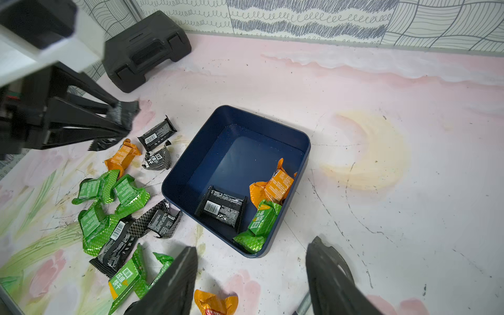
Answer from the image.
What lateral offset do the fingertips have to make up to be aligned with the orange cookie packet located at x=272, y=190, in mm? Leave out the unit. Count left as positive.
=> -34
What lateral offset do the fingertips have to make up to be aligned with the black packet located at x=221, y=206, in mm? Leave out the unit. Positive means left.
=> +47
What's the camera's distance to the orange cookie packet located at x=272, y=190, in mm? Leave out the unit.
=> 281
How far must I push the gripper forward so the fingertips line up with the black packet located at x=221, y=206, in mm? Leave out the unit.
=> 158
